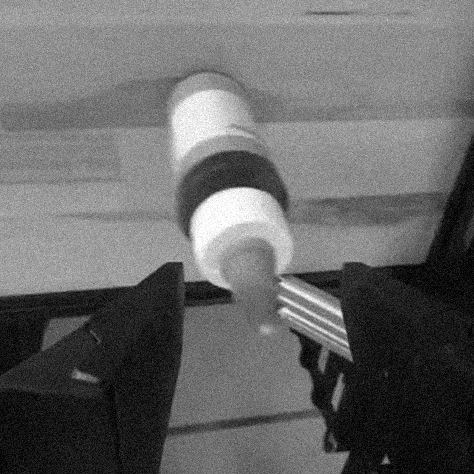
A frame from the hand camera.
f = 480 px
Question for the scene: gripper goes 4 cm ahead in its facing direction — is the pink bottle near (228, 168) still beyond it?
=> yes
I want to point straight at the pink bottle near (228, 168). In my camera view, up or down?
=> up
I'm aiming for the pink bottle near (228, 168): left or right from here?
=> left
